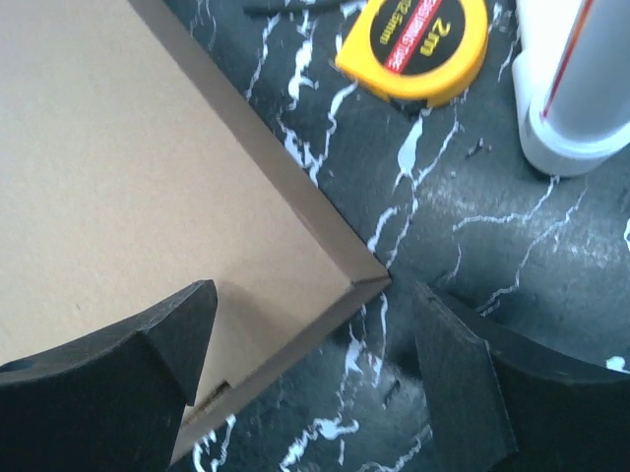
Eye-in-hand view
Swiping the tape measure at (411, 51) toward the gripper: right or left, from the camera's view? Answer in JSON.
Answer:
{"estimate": "left"}
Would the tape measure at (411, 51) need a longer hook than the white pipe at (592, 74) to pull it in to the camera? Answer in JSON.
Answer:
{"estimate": "yes"}
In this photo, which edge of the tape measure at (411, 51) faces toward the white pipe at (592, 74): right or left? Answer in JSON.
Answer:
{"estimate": "right"}
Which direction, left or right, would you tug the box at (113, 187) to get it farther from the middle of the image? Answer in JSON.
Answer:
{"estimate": "left"}
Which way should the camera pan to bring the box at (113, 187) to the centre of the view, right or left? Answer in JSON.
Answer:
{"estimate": "left"}
